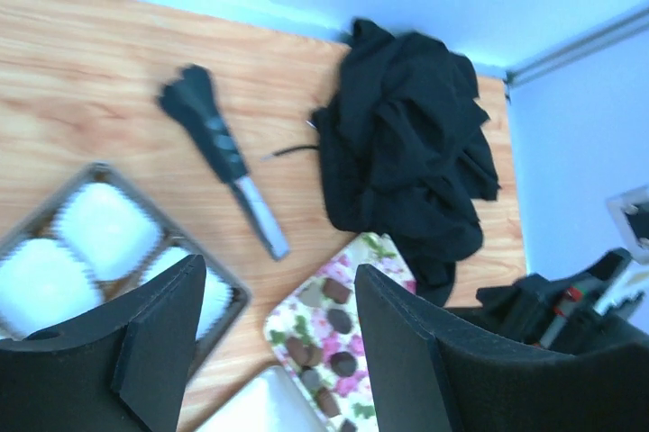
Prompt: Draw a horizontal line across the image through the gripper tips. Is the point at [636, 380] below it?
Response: Yes

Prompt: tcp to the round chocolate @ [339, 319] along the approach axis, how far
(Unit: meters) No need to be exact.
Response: 0.13 meters

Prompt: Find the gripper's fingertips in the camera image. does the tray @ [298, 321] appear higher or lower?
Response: Lower

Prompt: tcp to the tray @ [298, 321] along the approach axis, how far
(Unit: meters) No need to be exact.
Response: 0.12 meters

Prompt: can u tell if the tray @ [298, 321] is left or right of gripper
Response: Right

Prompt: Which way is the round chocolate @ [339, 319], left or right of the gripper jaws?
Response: Right

